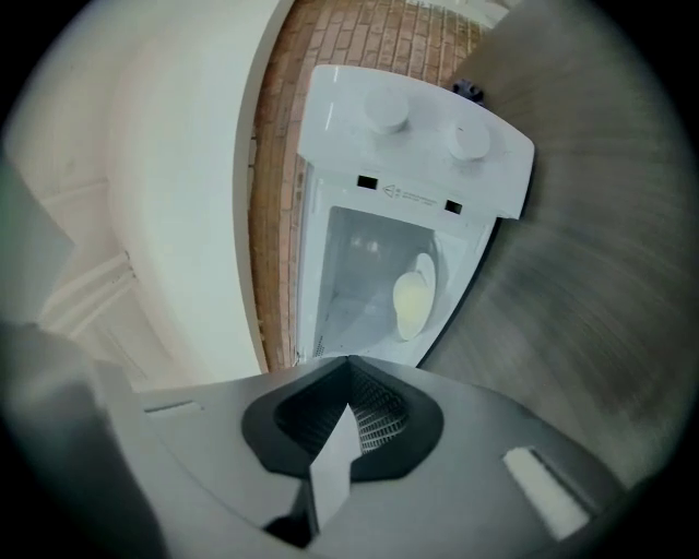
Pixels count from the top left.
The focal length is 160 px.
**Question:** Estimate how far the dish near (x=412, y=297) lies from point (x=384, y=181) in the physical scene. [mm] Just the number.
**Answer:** 204

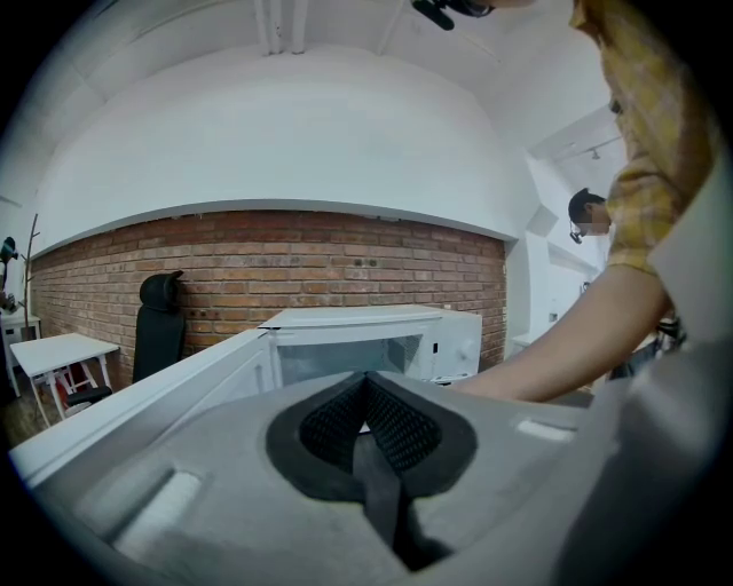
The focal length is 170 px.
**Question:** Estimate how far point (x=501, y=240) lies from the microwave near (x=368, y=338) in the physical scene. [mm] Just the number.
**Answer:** 1384

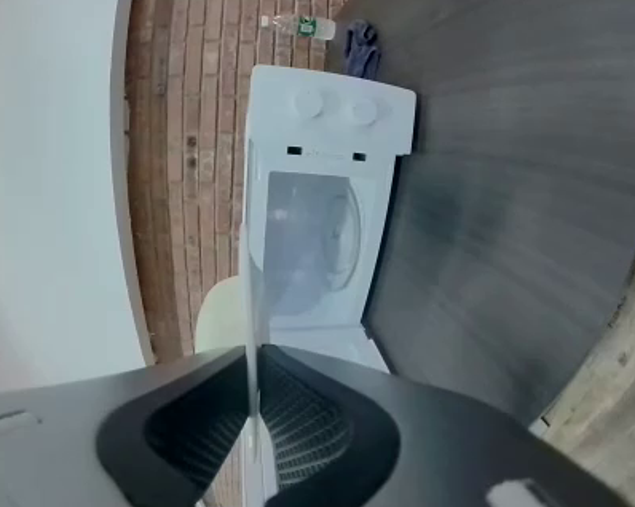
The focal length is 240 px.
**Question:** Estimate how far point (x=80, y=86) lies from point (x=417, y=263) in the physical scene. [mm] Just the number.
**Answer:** 962

